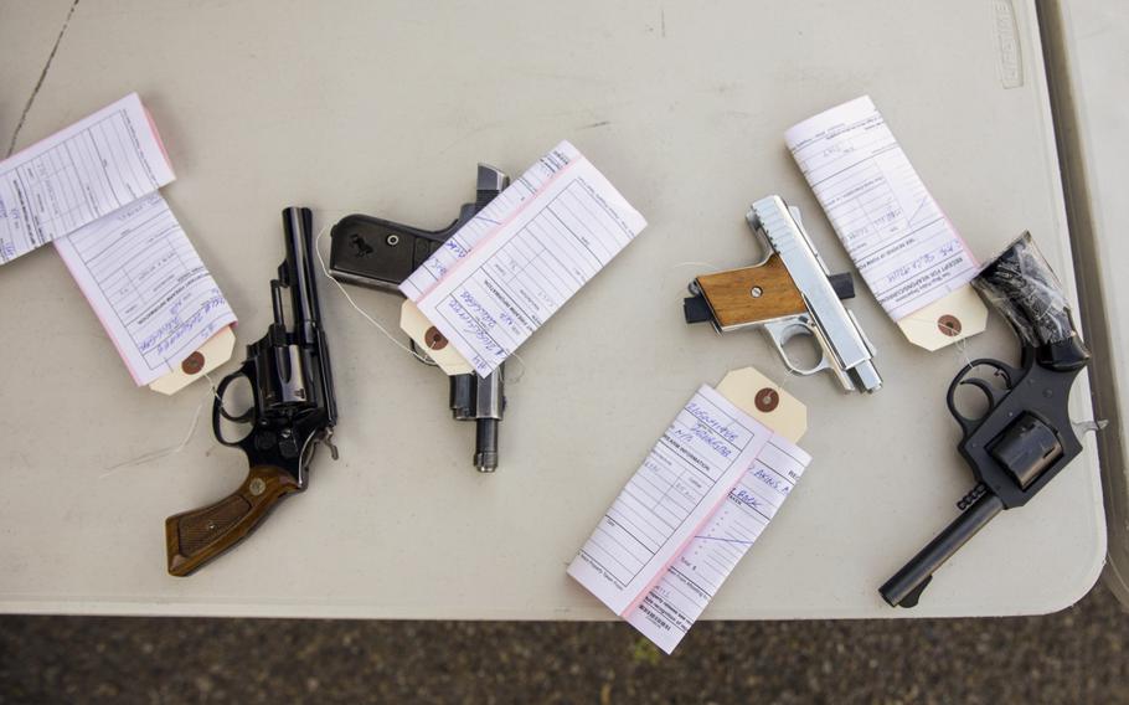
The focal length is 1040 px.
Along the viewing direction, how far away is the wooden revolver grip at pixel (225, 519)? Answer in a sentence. That's 58.9 centimeters.
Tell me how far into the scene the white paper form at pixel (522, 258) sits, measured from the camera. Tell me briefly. Close to 60.3 centimeters.
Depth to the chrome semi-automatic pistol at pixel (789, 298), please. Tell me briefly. Approximately 59.0 centimeters.
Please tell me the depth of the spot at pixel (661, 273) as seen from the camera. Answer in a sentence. I'd say 61.4 centimeters.
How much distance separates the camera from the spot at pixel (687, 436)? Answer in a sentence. It's roughly 59.4 centimeters from the lens.
